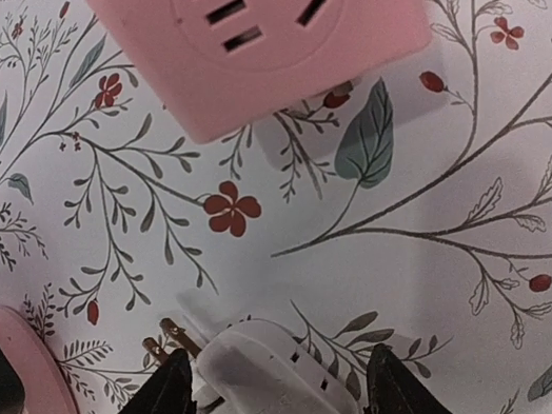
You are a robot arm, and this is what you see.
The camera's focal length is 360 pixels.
The TCP, moving up or down in the tool frame to center on the pink cube socket, needs to go 87 millimetres up.
The forward distance from the fingertips along the gripper's pointing direction to the pink cube socket is 5 millimetres.
The side offset from the fingertips to the pink cube socket works out to 7 millimetres to the left.
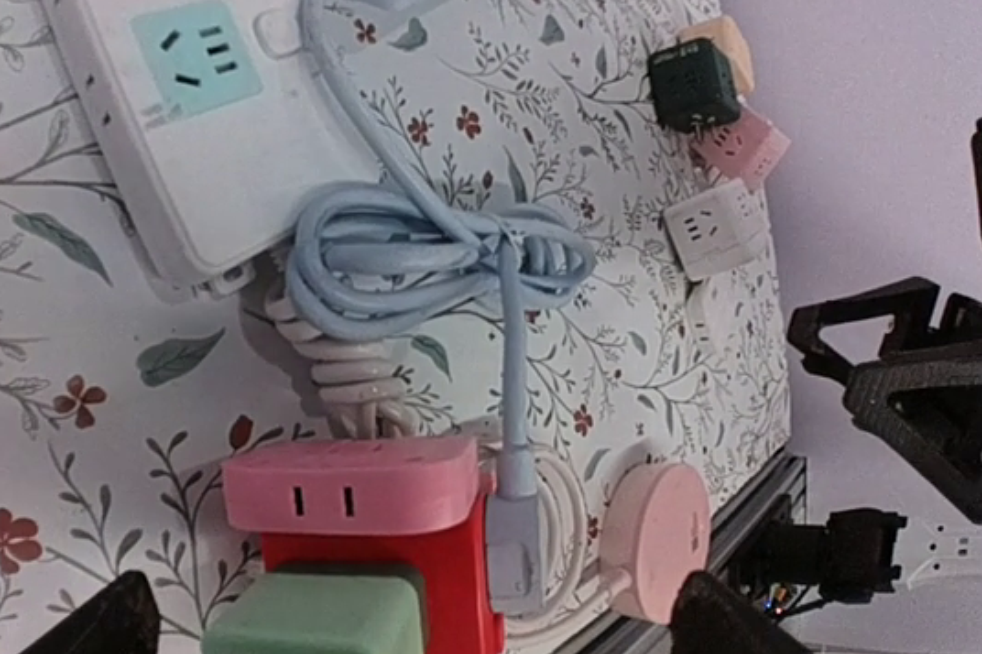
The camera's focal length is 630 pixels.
The forward distance from the fingertips along the gripper's pointing direction to the round pink socket is 179 millimetres.
The side offset from the fingertips to the round pink socket works out to 141 millimetres to the right.
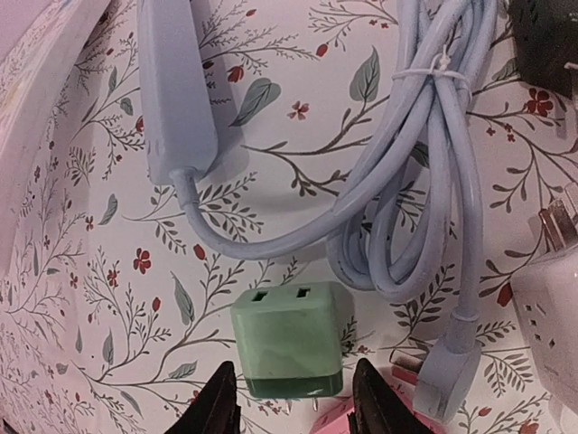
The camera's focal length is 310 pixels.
The forward distance from the fingertips along the gripper's pointing direction to the plug near (285, 329) is 17 millimetres.
The side offset from the fingertips to the plug near (285, 329) works out to 3 millimetres to the left.
